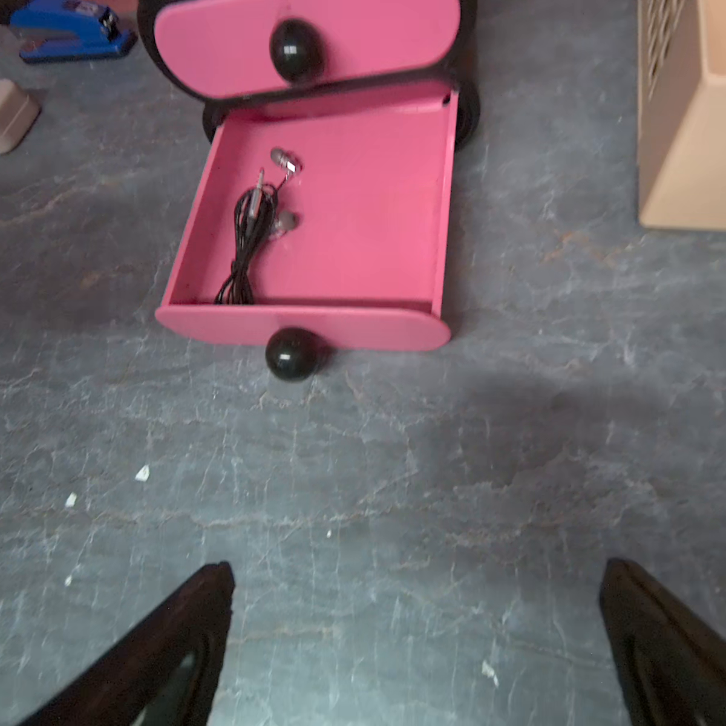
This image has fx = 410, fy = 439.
how far is the black knob at (295, 41) off the gripper centerline, left or right? Answer in a sentence.
I need to move sideways to line up with the black knob at (295, 41), and the move is 2.5 inches left.
Along the gripper's axis, how far is the black knob at (295, 41) ahead of the jaws? Answer in a sentence.
To be level with the black knob at (295, 41), the gripper must still advance 7.9 inches.
Based on the wrist camera, what up or down move of the end effector aligns it with the black knob at (295, 41)? Answer in a sentence.
In the eye-in-hand camera, the up/down gap between the gripper's aim and the black knob at (295, 41) is 5.1 inches up.
